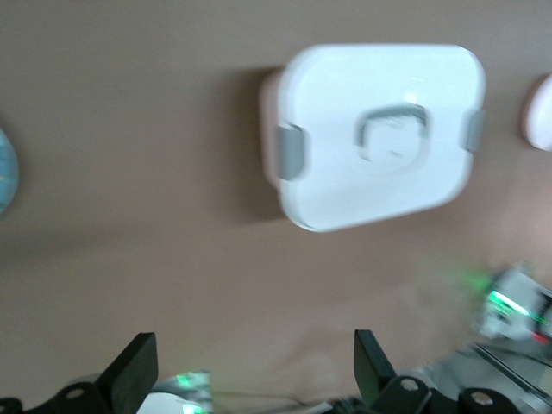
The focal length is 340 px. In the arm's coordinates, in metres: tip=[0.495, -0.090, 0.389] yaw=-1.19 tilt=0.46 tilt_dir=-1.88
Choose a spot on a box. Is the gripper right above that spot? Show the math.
Box: at (380, 129)
Where the gripper would land: (176, 164)
Offset right in the picture ≈ 0.262 m
Offset up in the picture ≈ 0.051 m
Picture right, in the arm's axes = (cos(yaw), sin(yaw)) = (cos(-1.19), sin(-1.19)) = (0.372, -0.928)
Picture up, in the arm's axes = (-sin(yaw), cos(yaw)) = (0.928, 0.372)
Move = offset right * picture right + offset up * picture up = 0.262 * (0.372, -0.928) + 0.051 * (0.928, 0.372) = (0.145, -0.224) m
Goal = tip + move = (0.495, -0.090) + (0.145, -0.224) = (0.640, -0.314) m
Length of the move = sqrt(0.145^2 + (-0.224)^2) = 0.267 m
Lined up (within 0.02 m)? 0.267 >= 0.02, so no
